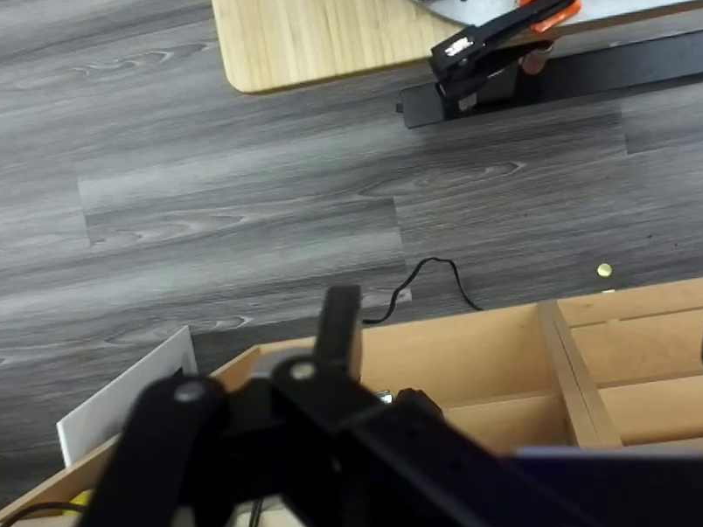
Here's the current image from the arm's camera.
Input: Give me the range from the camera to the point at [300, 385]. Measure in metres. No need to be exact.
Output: 0.11
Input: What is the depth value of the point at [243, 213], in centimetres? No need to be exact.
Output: 152
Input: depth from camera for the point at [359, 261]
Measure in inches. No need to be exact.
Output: 58
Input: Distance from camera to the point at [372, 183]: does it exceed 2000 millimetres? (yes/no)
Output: no
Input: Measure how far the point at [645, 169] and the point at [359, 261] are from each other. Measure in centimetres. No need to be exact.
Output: 65
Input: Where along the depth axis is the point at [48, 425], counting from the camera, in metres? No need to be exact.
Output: 1.70
